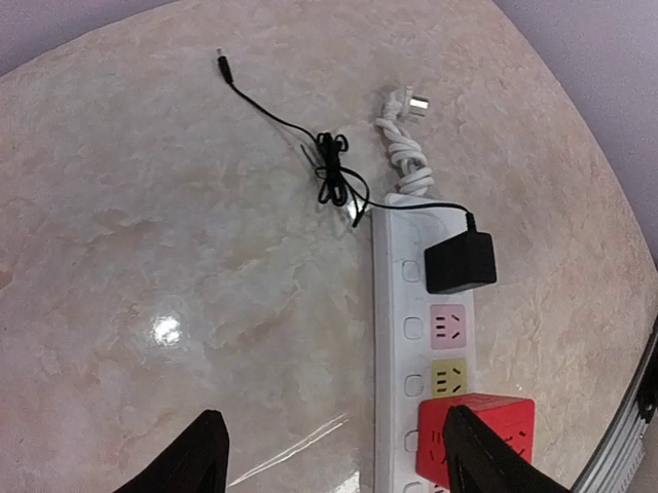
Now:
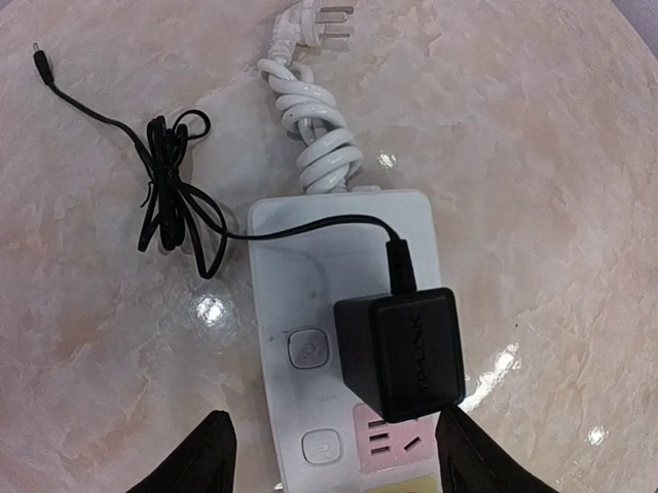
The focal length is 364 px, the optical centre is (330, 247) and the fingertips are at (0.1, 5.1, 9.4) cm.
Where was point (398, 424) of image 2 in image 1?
[450, 320]
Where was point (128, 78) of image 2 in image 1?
[291, 100]
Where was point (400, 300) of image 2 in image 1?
[474, 233]
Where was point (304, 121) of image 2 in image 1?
[406, 159]
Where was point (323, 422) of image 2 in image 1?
[415, 313]
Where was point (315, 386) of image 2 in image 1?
[413, 291]
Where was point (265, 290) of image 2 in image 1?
[394, 235]
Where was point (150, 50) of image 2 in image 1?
[305, 87]
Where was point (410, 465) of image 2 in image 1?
[455, 349]
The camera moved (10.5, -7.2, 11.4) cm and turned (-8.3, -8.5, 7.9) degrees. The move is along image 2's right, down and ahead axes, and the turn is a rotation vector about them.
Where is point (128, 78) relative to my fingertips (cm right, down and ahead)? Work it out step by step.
In image 1: (291, 100)
Lens distortion: too large to triangulate
Estimated depth ≈ 17.1 cm
Right of the camera ≈ -11.6 cm
Down from the camera ≈ -9.7 cm
Offset = (right, down, depth) - fingertips = (-11.6, -9.7, 17.1) - (0.1, 5.1, 9.4) = (-11.7, -14.8, 7.7) cm
Between the fingers? no
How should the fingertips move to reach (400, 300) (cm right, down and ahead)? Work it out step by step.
In image 1: (474, 233)
Lens distortion: small
With the camera's turn undone = (474, 233) rotated by (8.3, 8.5, -7.9) degrees = (537, 151)
Parallax in y = 151 - 300 = -149 px
Pixels from centre = 151 - 247 = -96 px
Depth = (focal length × move down - pixels from centre × move ahead) / parallax = (364 × (-7.2) - (-96) × 11.4) / (-149) = (-2620.8 - (-1094.4)) / (-149) = -1526.4 / (-149) = 10.2 cm
Right of the camera = (x - centre x) × depth / focal length = (400 - 330) × 10.2 / 364 = 2.0 cm
Down from the camera = (y - centre y) × depth / focal length = (300 - 247) × 10.2 / 364 = 1.5 cm
Offset = (right, down, depth) - fingertips = (2.0, 1.5, 10.2) - (0.1, 5.1, 9.4) = (1.9, -3.6, 0.8) cm
Between the fingers? no
